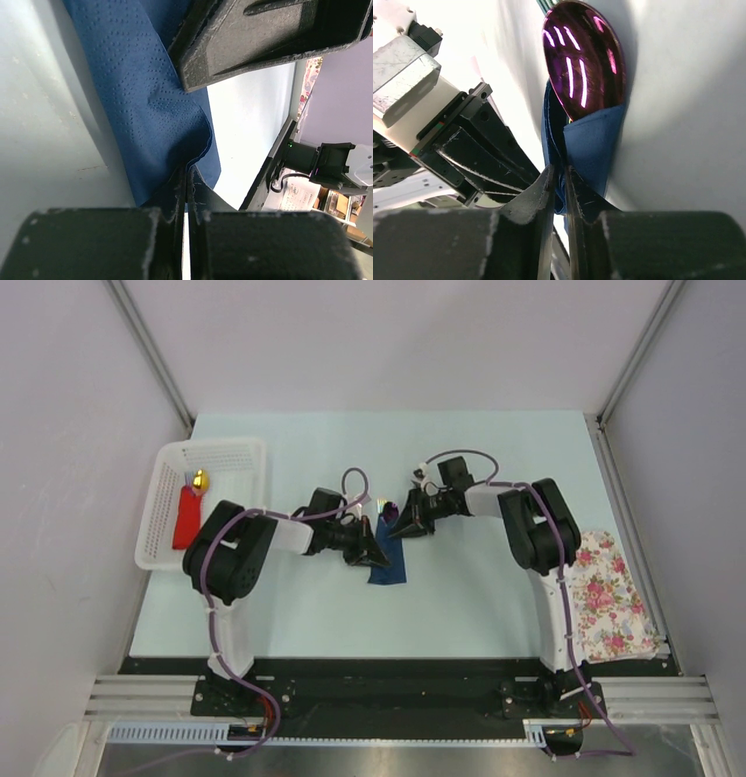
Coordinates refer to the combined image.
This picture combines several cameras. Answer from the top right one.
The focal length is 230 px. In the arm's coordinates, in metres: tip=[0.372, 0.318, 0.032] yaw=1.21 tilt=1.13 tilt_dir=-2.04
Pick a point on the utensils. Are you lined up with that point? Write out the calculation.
Utensils: pixel (585, 58)
Going straight down, the gripper lands at: (561, 167)
Gap right in the picture: about 0.009 m
Gap up in the picture: about 0.076 m
Picture right, in the arm's axes = (cos(yaw), sin(yaw)) = (cos(1.21), sin(1.21)) = (0.353, 0.936)
Picture up, in the arm's axes = (-sin(yaw), cos(yaw)) = (-0.936, 0.353)
Move = gap right * picture right + gap up * picture up = 0.009 * (0.353, 0.936) + 0.076 * (-0.936, 0.353) = (-0.068, 0.035) m
Goal = tip + move = (0.372, 0.318) + (-0.068, 0.035) = (0.304, 0.353) m
Distance to move = sqrt((-0.068)^2 + 0.035^2) = 0.076 m
Lined up (within 0.02 m)? 0.076 >= 0.02, so no
